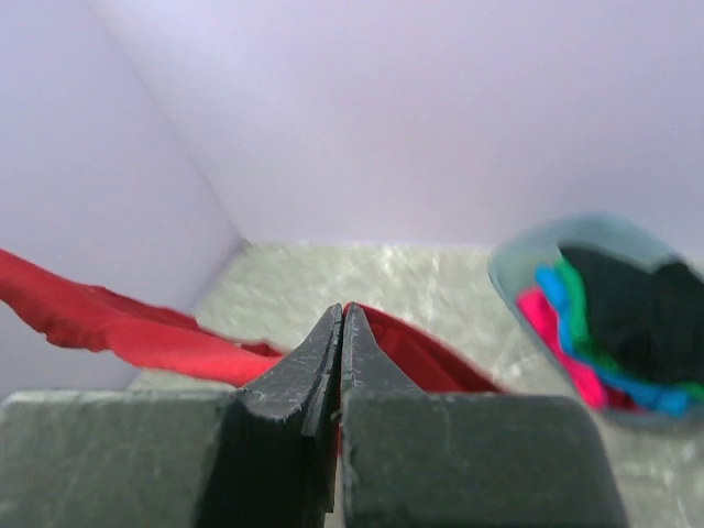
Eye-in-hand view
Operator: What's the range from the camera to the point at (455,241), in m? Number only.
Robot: 0.905
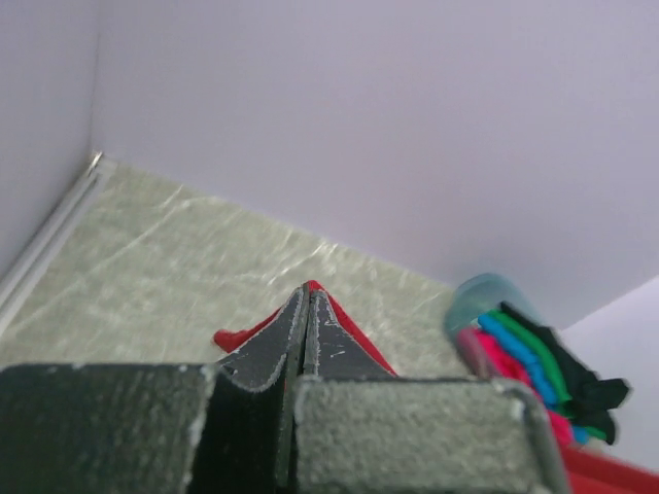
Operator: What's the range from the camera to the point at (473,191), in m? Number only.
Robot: 0.769
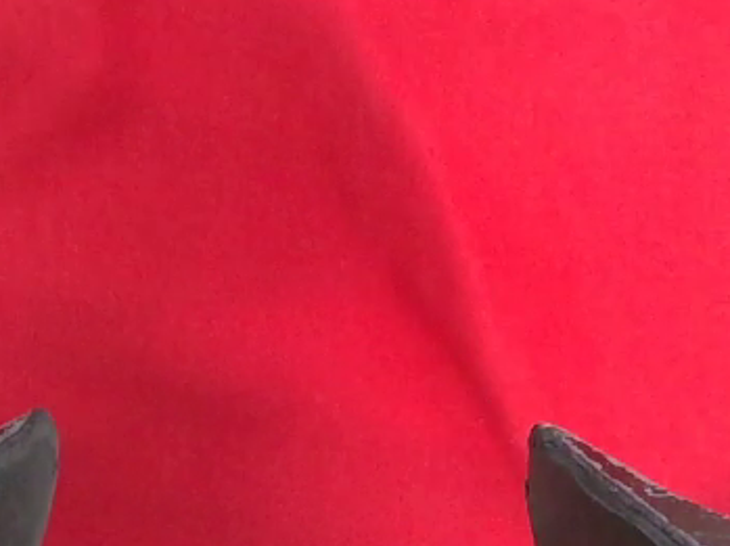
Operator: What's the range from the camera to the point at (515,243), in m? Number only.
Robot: 0.384
